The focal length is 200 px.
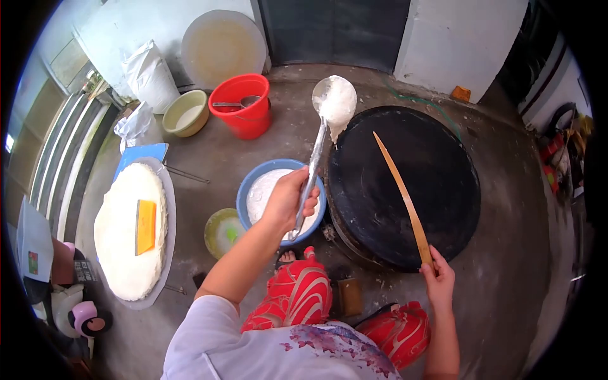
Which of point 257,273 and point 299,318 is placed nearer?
point 257,273

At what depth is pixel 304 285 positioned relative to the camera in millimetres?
344

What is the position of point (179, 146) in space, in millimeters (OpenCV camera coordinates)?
(-790, -213, 1052)

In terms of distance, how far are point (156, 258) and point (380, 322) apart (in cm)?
64.3

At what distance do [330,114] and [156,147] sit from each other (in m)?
0.681

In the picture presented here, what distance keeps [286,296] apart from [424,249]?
30.7cm

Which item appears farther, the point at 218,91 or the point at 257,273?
the point at 218,91

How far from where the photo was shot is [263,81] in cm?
85.9

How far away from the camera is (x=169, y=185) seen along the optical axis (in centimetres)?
52.5

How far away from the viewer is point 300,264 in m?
0.404

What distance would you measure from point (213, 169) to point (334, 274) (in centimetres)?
78.2

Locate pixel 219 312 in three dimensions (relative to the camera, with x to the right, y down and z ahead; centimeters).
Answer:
(-12.4, 19.8, 22.2)

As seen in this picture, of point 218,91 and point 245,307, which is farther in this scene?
point 218,91

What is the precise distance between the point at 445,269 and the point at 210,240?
0.817 meters

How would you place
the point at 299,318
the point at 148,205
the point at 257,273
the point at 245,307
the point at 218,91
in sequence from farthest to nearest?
the point at 218,91
the point at 245,307
the point at 148,205
the point at 299,318
the point at 257,273

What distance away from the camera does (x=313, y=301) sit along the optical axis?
1.109 feet

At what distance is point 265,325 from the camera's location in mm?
343

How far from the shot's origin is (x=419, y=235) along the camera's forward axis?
0.350 meters

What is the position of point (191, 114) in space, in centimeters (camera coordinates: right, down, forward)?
(-67.3, -39.6, 99.2)

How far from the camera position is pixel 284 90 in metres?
1.162

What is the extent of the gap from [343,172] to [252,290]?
23.44 inches

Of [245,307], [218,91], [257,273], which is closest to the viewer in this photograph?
[257,273]

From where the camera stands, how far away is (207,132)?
107.1cm
